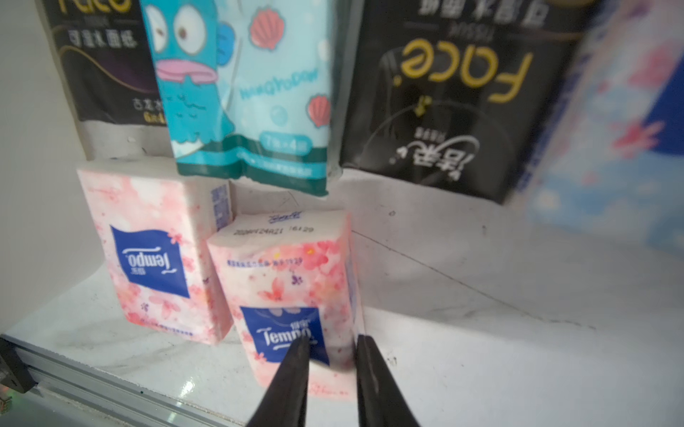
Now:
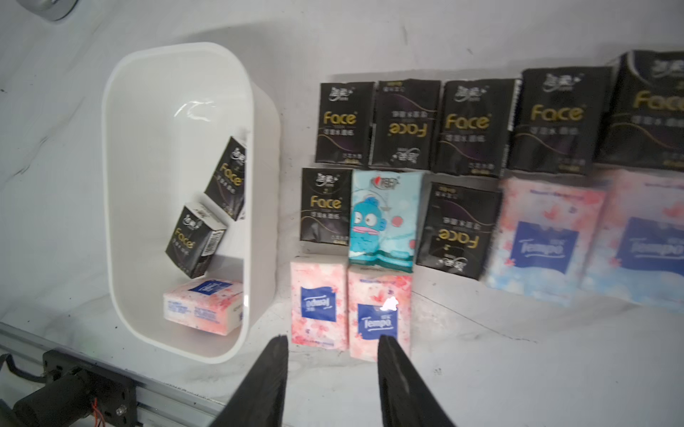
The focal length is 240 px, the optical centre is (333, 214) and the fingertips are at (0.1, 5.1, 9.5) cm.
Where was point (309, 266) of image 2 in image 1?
[111, 181]
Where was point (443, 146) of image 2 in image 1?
out of view
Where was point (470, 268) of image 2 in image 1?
[485, 171]
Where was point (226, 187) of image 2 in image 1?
out of view
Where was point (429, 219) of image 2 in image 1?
[373, 12]
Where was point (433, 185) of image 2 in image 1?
out of view
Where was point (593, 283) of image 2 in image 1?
out of view
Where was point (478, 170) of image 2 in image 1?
out of view
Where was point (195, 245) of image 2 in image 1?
out of view
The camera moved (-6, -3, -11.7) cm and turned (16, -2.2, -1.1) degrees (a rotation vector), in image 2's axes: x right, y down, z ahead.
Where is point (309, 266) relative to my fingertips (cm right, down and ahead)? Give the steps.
Same point in image 1: (111, 181)
Lens distortion: small
Without the rotation = (111, 181) rotated by (-16, 2.2, 1.1) degrees = (128, 244)
Parallax in x = 128 − 309 = -181 px
Pixels from centre = 128 − 333 = -205 px
Depth = (focal length × move right − pixels from centre × move ahead) / parallax = (240 × (-6) − (-205) × (-11.7)) / (-181) = (-1440 − 2398.5) / (-181) = -3838.5 / (-181) = 21.2 cm
Right of the camera ≈ -2.2 cm
Down from the camera ≈ 4.3 cm
Offset = (right, down, depth) − fingertips = (-2.2, 4.3, 21.2) − (0.1, 5.1, 9.5) = (-2.3, -0.8, 11.7) cm
Would closing now pinch that exact spot? no
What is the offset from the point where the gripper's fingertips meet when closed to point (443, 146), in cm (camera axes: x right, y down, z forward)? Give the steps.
Same point in image 1: out of view, so can't triangulate
Depth by eye ≈ 17.4 cm
Right of the camera ≈ 8.0 cm
Down from the camera ≈ -4.6 cm
Offset = (right, down, depth) − fingertips = (8.0, -4.6, 17.4) − (0.1, 5.1, 9.5) = (7.9, -9.7, 7.9) cm
Would closing now pinch that exact spot? no
